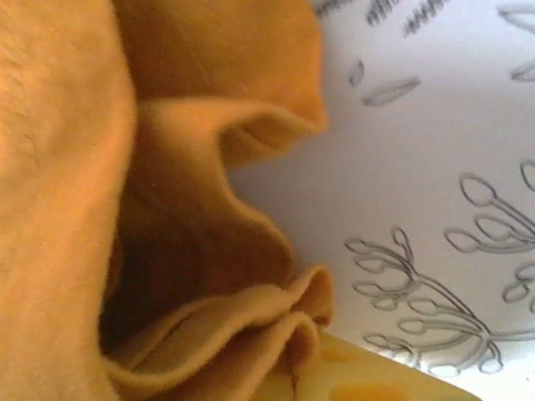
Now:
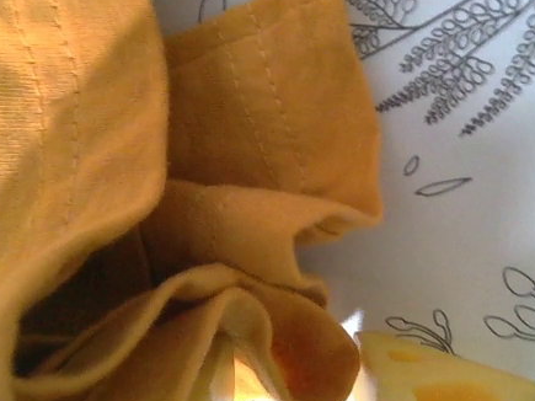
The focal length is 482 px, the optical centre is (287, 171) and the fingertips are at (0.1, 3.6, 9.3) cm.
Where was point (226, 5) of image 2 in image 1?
out of view
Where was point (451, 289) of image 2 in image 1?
[409, 203]
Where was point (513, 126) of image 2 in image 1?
[459, 18]
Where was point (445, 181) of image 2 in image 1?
[393, 86]
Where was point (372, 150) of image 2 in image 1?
[312, 59]
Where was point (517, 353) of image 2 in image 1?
[480, 268]
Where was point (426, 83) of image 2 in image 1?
out of view
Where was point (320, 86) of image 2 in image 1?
out of view
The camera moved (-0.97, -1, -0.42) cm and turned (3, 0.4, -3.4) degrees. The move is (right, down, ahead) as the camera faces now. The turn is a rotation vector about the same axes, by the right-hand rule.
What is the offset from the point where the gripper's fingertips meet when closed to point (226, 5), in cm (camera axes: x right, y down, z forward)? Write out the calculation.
In image 1: out of view, so can't triangulate
Depth by eye ≈ 8.4 cm
Right of the camera = (x − centre x) × depth / focal length = (226 − 287) × 8.4 / 482 = -1.1 cm
Down from the camera = (y − centre y) × depth / focal length = (5 − 171) × 8.4 / 482 = -2.9 cm
From the fingertips = (right, down, depth) − fingertips = (-1.1, -2.9, 8.4) − (0.1, 3.6, 9.3) = (-1.2, -6.5, -0.9) cm
Is that point where the fingertips would close? no
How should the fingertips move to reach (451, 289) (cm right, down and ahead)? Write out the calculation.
In image 1: (409, 203)
Lens distortion: small
Without the rotation = (409, 203) rotated by (-3, -0.4, 3.4) degrees = (403, 235)
Disparity in y = 235 − 289 = -54 px
Pixels from centre = 235 − 171 = 64 px
Depth = (focal length × move down − pixels from centre × move ahead) / disparity = (482 × (-1) − 64 × (-0.42)) / (-54) = (-482 − (-26.88)) / (-54) = -455.12 / (-54) = 8.4 cm
Right of the camera = (x − centre x) × depth / focal length = (451 − 287) × 8.4 / 482 = 2.9 cm
Down from the camera = (y − centre y) × depth / focal length = (289 − 171) × 8.4 / 482 = 2.1 cm
From the fingertips = (right, down, depth) − fingertips = (2.9, 2.1, 8.4) − (0.1, 3.6, 9.3) = (2.8, -1.5, -0.9) cm
Is that point where the fingertips would close? maybe
